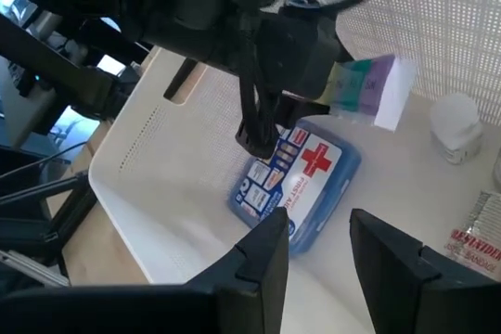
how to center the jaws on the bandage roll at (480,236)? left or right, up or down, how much 15.8 centimetres to the right and 9.7 centimetres down, roughly.
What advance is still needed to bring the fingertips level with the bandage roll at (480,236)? Roughly 13.9 centimetres ahead of the tips.
